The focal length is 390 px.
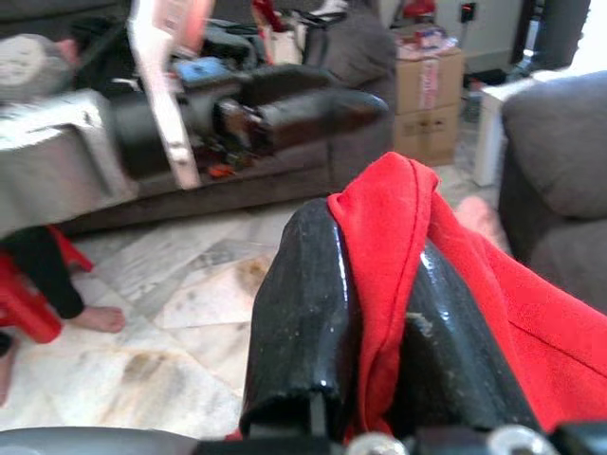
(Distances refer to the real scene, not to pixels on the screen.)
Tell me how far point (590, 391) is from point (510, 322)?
0.85 inches

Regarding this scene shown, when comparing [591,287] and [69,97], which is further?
[591,287]

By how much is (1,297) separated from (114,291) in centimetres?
28.4

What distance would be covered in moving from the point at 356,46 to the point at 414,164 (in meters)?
0.996

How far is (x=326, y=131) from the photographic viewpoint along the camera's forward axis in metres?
0.214

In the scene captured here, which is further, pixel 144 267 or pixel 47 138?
pixel 144 267

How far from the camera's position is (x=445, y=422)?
62mm

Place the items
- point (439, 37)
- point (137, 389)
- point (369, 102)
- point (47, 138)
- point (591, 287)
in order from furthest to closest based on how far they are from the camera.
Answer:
point (439, 37)
point (137, 389)
point (591, 287)
point (369, 102)
point (47, 138)

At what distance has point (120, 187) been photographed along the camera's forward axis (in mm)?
200

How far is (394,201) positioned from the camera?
7.1cm

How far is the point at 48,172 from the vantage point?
177 millimetres

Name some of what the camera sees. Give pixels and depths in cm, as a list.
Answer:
- red fabric (530,323): 10.1 cm

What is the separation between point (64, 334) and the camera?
1.121m

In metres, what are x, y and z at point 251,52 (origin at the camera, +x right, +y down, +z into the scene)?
(-0.161, -0.528, 1.190)

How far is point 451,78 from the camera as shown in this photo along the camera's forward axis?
121.4 centimetres

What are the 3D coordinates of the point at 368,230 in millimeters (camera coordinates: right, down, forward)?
(11, 1, 67)

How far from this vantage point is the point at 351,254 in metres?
0.064

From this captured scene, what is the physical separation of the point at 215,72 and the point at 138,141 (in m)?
0.050
